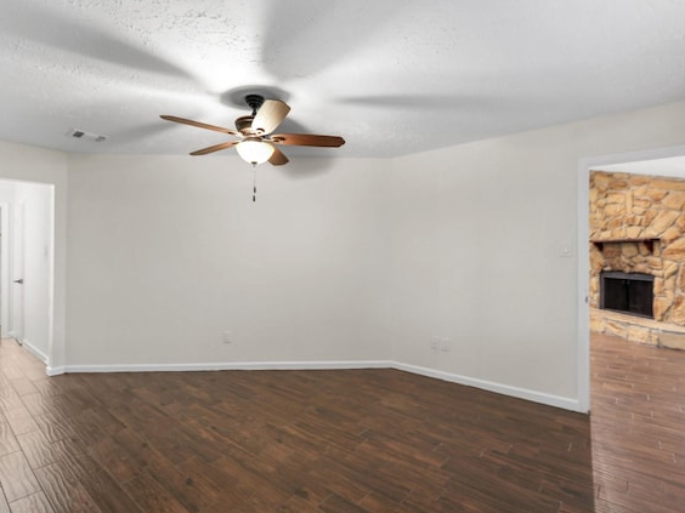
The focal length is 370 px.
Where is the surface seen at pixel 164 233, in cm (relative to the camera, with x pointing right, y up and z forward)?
(-192, 25, 396)

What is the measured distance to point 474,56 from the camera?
205 cm

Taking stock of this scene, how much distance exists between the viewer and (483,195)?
3559 millimetres

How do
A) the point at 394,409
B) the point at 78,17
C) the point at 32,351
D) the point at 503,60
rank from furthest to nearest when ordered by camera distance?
the point at 32,351 > the point at 394,409 > the point at 503,60 > the point at 78,17

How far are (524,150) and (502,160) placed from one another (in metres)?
0.19

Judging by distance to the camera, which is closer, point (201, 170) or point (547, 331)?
point (547, 331)

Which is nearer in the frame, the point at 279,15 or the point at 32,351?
the point at 279,15

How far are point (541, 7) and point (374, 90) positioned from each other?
102 centimetres

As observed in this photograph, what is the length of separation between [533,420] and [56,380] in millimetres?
4334

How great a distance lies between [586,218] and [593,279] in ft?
12.5

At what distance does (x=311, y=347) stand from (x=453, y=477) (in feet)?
7.24

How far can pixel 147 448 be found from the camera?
2.35 m

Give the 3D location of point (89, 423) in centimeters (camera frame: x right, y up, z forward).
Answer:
(-185, -122, 267)

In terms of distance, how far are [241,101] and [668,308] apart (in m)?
6.20

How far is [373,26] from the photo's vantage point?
5.88ft

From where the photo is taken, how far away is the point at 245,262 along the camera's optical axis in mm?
4050

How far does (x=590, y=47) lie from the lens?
1978 millimetres

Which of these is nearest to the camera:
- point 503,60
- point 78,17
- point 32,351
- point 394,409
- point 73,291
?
point 78,17

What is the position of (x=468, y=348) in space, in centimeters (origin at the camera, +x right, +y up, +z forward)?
(121, -89, 362)

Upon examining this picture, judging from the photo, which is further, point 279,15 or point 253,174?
point 253,174

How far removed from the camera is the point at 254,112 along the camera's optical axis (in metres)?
2.61

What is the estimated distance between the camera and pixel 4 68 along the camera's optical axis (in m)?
2.11

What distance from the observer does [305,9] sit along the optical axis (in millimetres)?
1673
